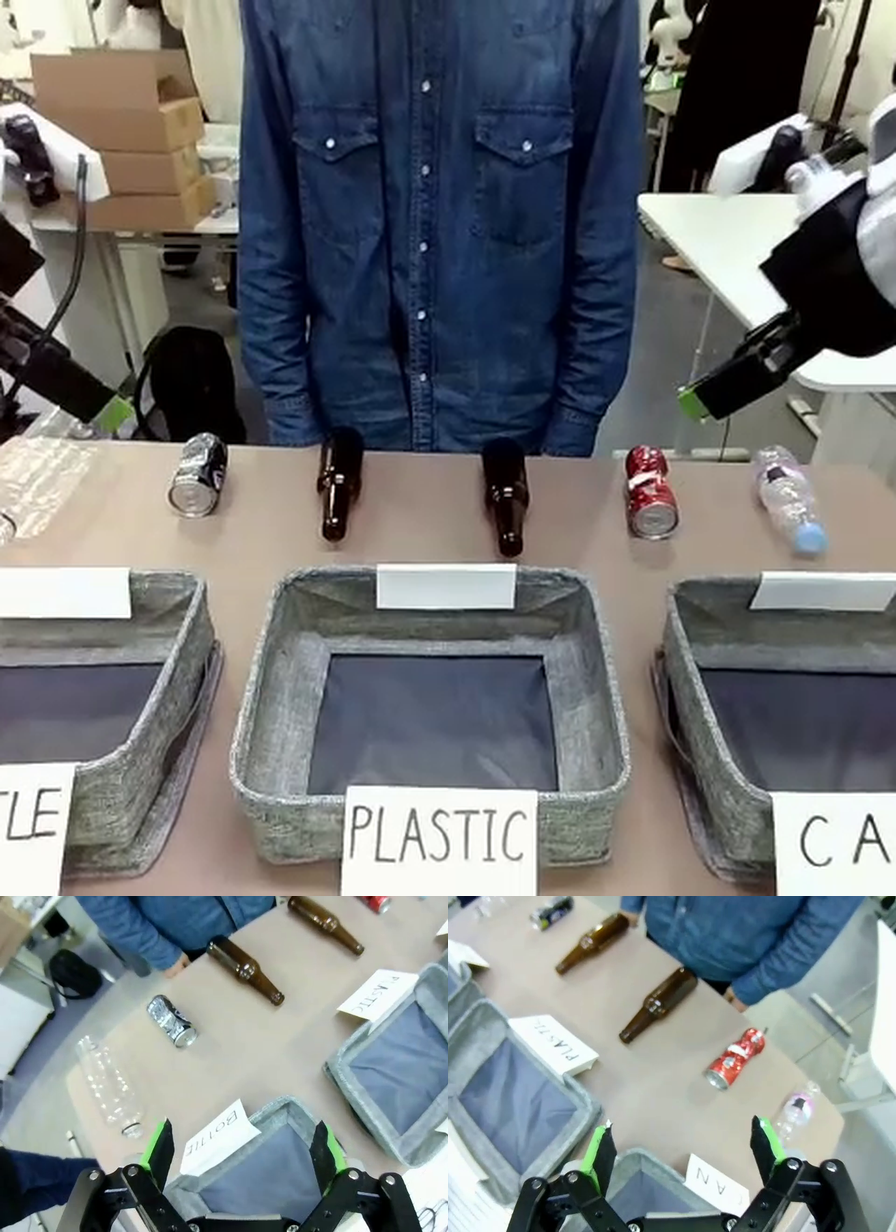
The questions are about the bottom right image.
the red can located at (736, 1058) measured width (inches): 2
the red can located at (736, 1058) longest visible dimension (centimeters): 14
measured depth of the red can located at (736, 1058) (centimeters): 45
